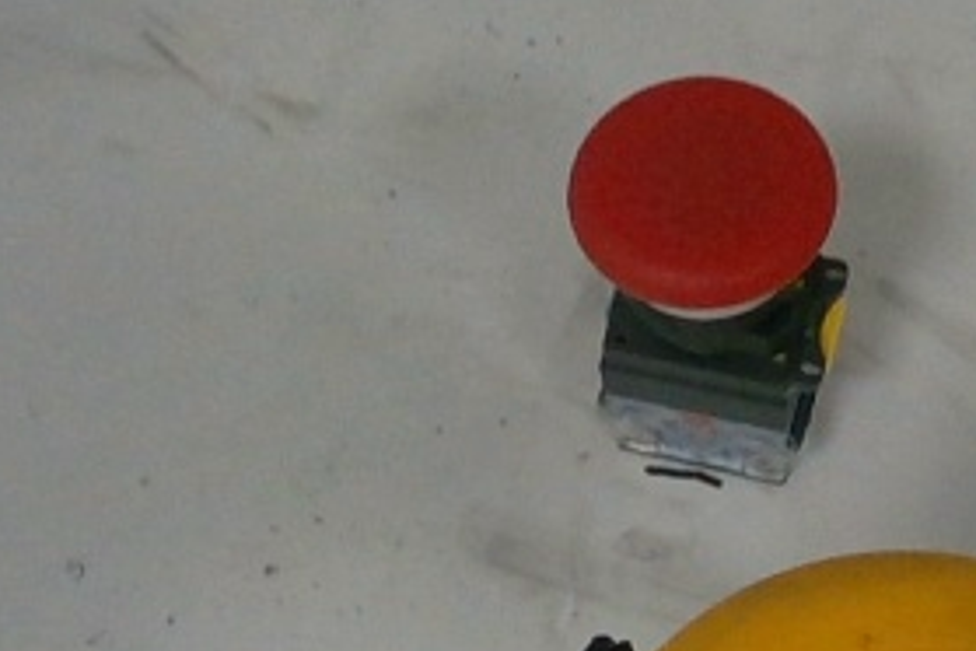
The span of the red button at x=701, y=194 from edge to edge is 1.5 inches.
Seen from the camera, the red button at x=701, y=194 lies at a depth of 7.8 inches.
